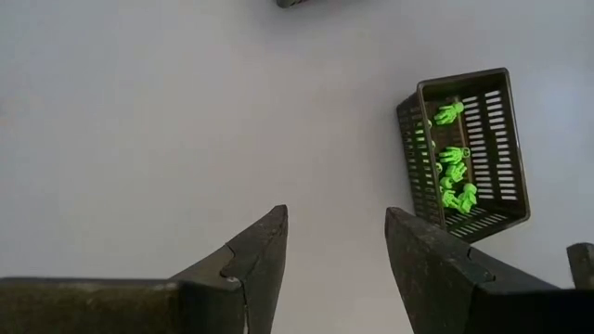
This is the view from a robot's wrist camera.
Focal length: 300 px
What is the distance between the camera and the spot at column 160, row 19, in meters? 0.245 meters
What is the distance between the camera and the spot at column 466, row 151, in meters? 0.336 meters
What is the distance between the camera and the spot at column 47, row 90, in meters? 0.222 meters
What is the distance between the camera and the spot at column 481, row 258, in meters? 0.067 meters
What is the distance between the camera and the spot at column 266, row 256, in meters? 0.074 meters
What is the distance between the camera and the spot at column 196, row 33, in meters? 0.255 meters
